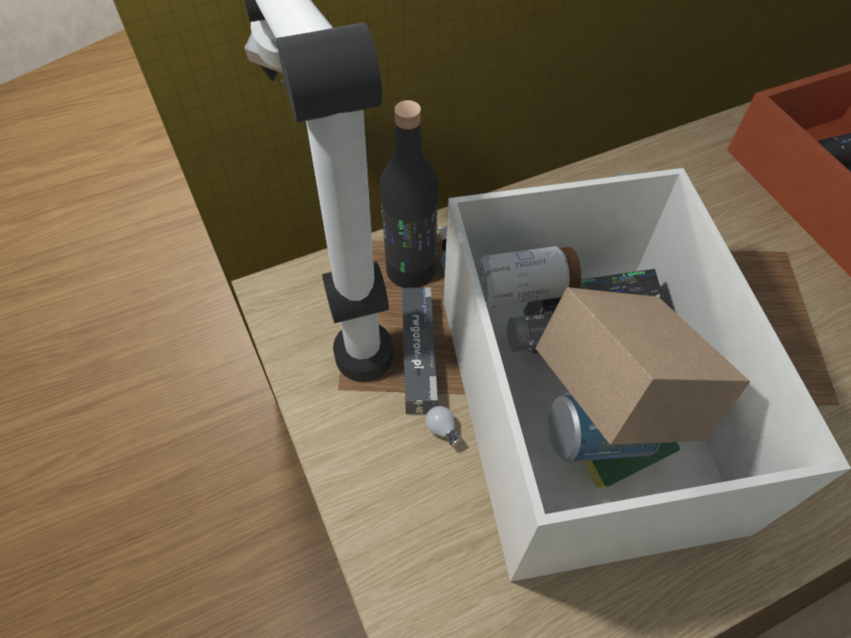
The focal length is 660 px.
**Distance of the spot at pixel <676, 325> from the lens (centimeters)? Answer in JSON.**
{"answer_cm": 73.9}

**Which one is farther, camera-wise: the spot at pixel <510, 530> or the bulb at <443, 424>? Answer in JSON.**
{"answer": "bulb at <443, 424>"}

**camera to the spot at pixel <563, 315> distance pls
Use centimeters. Answer in JSON.**
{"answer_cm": 72.7}

**Give me the range from the camera to the jar at <528, 275>. Use centimeters. Answer in JSON.**
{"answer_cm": 79.3}

**Compute the depth difference, the box at <419, 350> minus the spot at pixel <675, 395>. Use centimeters. Answer in JSON.**
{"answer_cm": 25.3}

**Tell me which of the spot at pixel <636, 458> and the spot at pixel <12, 140> is more distant from the lens. Answer in JSON.**
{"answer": "spot at pixel <12, 140>"}

**What's the as-the-crow-flies distance from the jar at <528, 275> to the bottle at <409, 204> (centimeters)? Answer in JSON.**
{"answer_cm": 18.1}

